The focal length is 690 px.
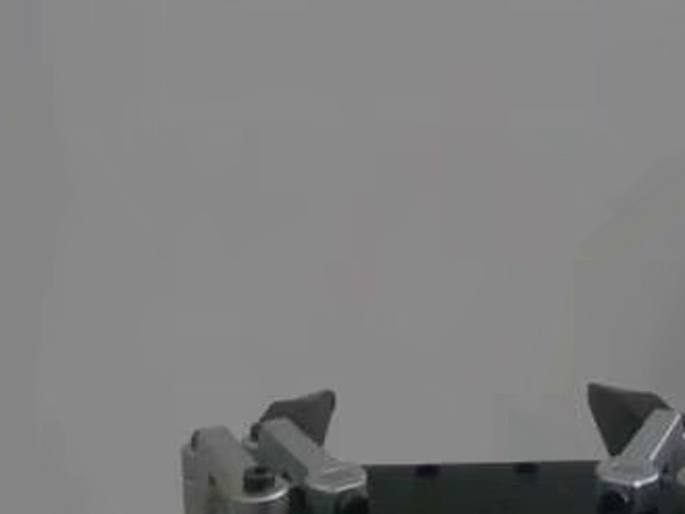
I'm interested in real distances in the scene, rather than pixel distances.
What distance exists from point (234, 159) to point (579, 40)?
0.324 meters

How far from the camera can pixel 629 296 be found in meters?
0.563

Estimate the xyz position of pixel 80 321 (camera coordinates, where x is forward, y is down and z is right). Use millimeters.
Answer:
(548, 48, -193)

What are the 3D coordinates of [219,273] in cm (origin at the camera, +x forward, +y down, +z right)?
(55.5, 1.3, -9.3)

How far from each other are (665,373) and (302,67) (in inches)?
15.80

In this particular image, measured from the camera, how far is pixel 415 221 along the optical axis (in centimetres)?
56.6

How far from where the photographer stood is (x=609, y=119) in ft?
1.927

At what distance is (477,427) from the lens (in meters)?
0.540

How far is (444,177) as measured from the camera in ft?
1.879

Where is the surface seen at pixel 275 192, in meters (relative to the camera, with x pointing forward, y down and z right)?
(0.566, -0.052, -0.051)

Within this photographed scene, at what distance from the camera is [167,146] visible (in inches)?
22.42

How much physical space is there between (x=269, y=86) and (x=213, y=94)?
45mm

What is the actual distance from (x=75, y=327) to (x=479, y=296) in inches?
12.26

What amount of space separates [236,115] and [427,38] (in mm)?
176

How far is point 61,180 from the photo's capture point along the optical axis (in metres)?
0.564

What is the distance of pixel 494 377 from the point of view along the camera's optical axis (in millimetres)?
547

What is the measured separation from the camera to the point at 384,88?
1.912ft

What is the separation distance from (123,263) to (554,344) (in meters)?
0.348
